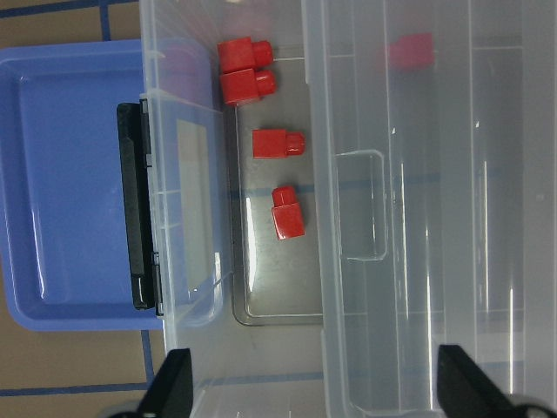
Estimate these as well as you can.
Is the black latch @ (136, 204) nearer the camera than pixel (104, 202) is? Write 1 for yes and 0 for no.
1

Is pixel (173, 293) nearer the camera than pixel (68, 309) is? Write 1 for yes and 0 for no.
1

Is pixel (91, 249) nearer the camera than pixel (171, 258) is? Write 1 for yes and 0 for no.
0

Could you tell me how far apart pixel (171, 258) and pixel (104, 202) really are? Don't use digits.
twenty-two centimetres

